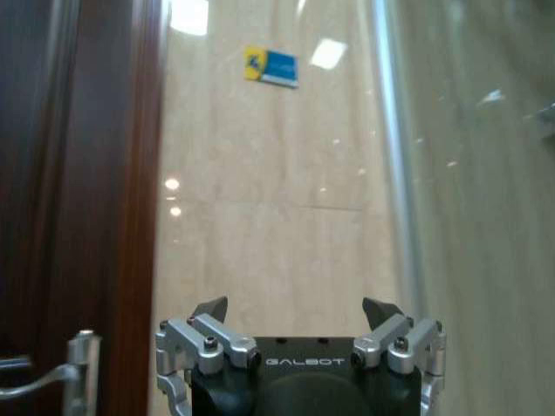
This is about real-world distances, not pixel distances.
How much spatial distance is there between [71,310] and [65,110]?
303 mm

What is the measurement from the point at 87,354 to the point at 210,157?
34.9 cm

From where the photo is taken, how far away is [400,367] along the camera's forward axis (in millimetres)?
119

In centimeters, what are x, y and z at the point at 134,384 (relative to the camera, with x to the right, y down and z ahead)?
(-21.5, 20.0, 42.7)

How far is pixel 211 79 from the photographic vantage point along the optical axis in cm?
58.6

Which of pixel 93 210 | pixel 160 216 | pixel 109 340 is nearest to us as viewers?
pixel 109 340

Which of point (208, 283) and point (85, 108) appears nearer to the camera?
point (208, 283)

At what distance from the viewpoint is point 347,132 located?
2.217 feet

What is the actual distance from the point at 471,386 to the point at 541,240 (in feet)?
0.92

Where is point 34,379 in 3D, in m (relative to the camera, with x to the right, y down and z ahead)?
(-0.417, 0.222, 0.489)

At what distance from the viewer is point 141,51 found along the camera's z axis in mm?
535

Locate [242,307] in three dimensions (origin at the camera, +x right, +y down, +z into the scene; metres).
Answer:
(-0.064, 0.135, 0.515)

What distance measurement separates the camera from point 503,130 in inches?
21.66

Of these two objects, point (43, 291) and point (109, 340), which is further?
point (43, 291)

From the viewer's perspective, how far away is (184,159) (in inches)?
21.11

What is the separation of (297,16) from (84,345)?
27.28 inches

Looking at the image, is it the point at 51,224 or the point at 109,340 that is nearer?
the point at 109,340

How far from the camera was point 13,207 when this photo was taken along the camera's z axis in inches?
20.70

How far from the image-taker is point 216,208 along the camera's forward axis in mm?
537

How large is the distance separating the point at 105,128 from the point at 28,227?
0.640 feet

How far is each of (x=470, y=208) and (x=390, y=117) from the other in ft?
0.81

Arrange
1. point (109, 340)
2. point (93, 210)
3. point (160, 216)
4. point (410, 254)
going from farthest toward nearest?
point (410, 254) → point (93, 210) → point (160, 216) → point (109, 340)

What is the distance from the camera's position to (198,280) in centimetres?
50.2
